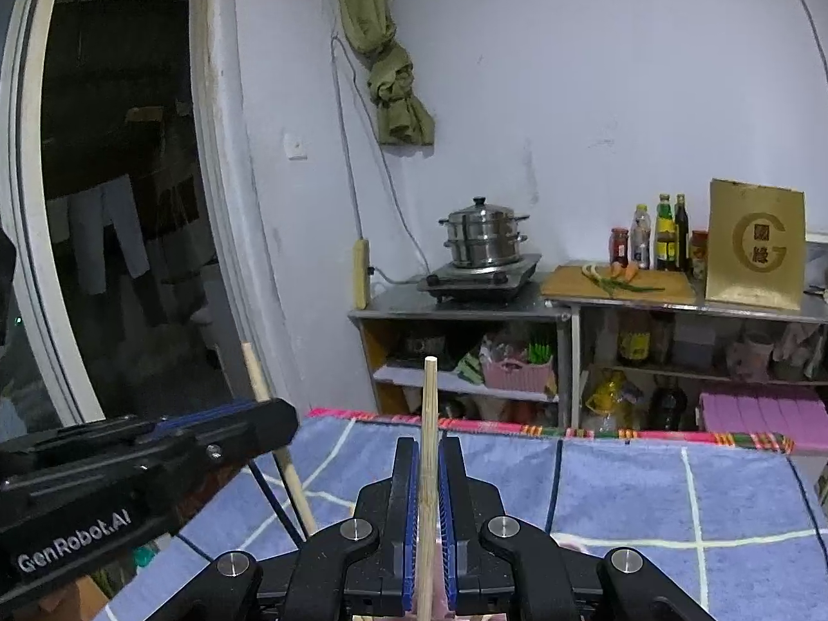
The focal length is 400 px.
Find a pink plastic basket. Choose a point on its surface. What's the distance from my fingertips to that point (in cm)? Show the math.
Where the fingertips would meet: pixel (426, 460), depth ≈ 12.9 cm
Pink plastic basket: pixel (514, 375), depth ≈ 117.9 cm
Ahead = object depth - fingertip depth = 117.9 - 12.9 = 105.0 cm
Right of the fingertips ≈ 27.2 cm
Down from the fingertips ≈ 3.9 cm
Distance = sqrt(ahead^2 + right^2 + down^2) = sqrt(105.0^2 + 27.2^2 + 3.9^2) = 108.5 cm
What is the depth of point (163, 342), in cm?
287.3
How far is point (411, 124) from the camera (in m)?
1.386
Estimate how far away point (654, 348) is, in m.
1.222
